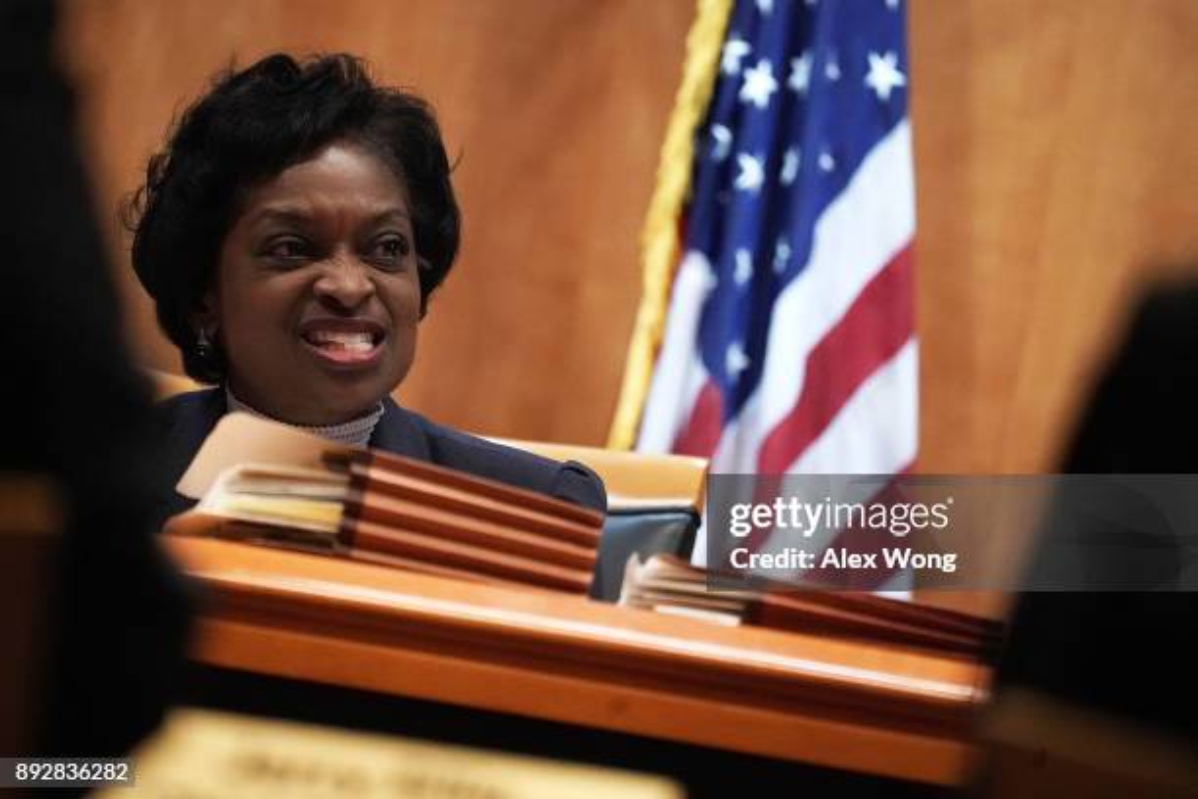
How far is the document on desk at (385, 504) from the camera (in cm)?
281.8
